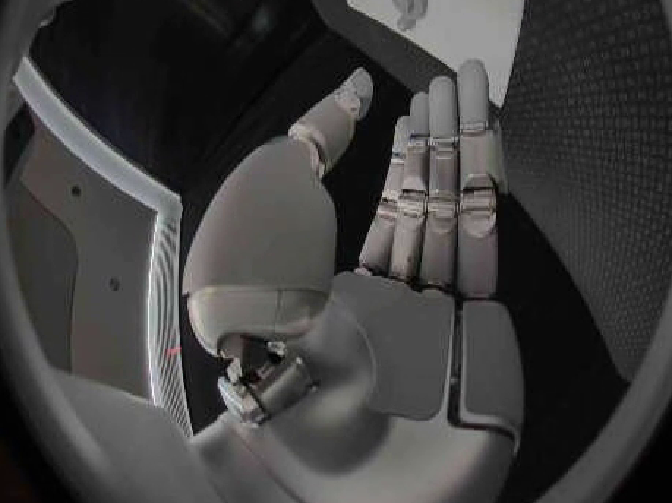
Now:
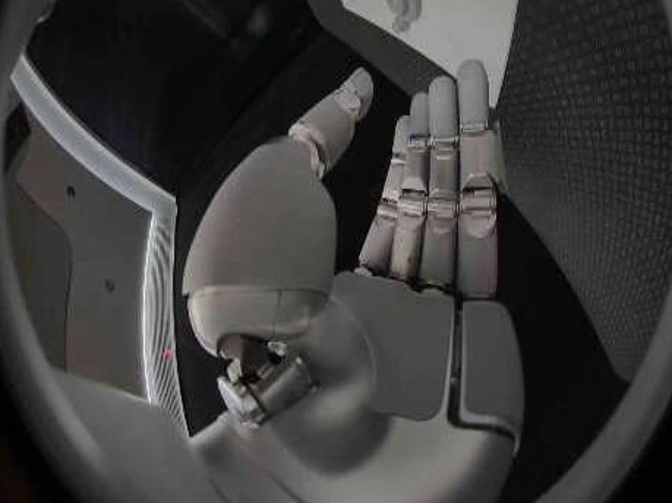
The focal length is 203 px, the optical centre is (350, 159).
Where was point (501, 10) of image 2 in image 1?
[508, 8]
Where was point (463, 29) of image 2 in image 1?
[469, 27]
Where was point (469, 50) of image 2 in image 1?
[474, 49]
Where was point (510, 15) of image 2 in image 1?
[517, 13]
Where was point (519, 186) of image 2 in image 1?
[524, 185]
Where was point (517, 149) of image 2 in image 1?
[523, 148]
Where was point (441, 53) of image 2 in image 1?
[447, 51]
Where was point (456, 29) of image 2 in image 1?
[462, 27]
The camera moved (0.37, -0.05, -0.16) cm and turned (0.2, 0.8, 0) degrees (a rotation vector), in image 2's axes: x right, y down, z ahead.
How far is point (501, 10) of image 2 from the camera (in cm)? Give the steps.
Same point in image 1: (508, 8)
Lens distortion: too large to triangulate
Depth ≈ 12.2 cm
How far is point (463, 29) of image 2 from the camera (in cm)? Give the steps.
Same point in image 1: (469, 27)
Lens distortion: too large to triangulate
Depth ≈ 17.7 cm
